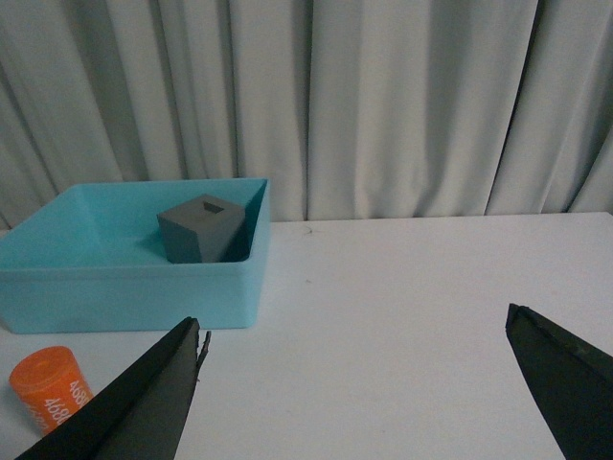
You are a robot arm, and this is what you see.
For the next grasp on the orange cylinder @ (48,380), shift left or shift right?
Left
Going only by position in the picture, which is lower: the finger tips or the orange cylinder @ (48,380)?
The orange cylinder @ (48,380)
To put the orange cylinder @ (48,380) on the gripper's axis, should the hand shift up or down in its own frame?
Down
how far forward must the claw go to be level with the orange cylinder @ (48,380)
Approx. 130 millimeters
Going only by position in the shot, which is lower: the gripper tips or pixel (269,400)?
Pixel (269,400)
